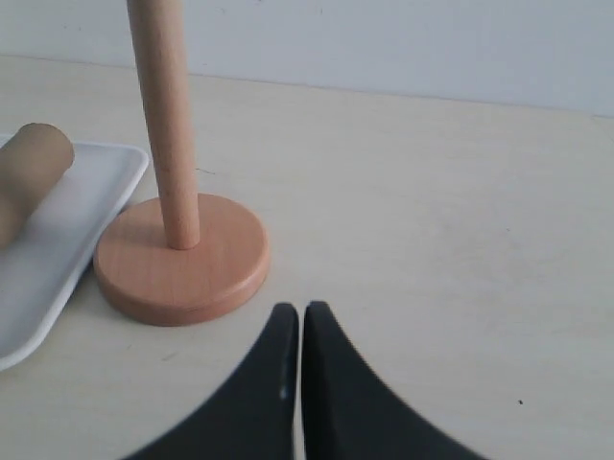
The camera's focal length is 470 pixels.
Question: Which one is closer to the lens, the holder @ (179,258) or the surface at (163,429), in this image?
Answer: The surface at (163,429) is nearer.

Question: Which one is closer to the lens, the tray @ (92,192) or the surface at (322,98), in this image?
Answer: The tray @ (92,192) is nearer.

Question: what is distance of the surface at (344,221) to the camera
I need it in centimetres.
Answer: Approximately 42.1 centimetres.

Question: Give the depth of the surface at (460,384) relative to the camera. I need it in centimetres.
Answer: It's 29.9 centimetres away.

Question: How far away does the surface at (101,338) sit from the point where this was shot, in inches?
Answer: Close to 12.2 inches.

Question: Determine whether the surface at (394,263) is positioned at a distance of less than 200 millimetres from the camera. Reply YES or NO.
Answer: NO

